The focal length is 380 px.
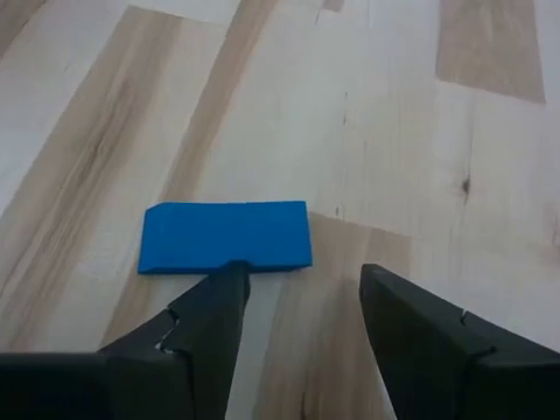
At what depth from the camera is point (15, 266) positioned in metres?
0.093

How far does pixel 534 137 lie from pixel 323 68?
0.245 ft

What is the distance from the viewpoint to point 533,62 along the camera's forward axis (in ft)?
0.472

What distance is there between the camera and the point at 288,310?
0.319 feet

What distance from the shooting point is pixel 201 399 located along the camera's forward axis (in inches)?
2.54

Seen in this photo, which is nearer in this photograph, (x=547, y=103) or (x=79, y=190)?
(x=79, y=190)

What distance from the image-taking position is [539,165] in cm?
12.5

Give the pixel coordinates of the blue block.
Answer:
[225, 238]

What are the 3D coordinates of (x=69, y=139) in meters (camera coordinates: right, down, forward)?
(-0.063, -0.021, 0.109)

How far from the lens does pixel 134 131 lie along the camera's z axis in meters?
0.113

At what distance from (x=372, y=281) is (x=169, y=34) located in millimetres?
106

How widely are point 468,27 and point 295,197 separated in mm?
103

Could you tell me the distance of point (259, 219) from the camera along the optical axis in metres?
0.101

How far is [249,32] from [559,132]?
113mm

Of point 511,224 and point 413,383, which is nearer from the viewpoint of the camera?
point 413,383

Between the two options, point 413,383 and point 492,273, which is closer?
point 413,383

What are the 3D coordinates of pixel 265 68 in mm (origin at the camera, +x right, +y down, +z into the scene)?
(-5, -48, 129)

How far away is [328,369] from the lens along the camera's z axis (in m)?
0.093
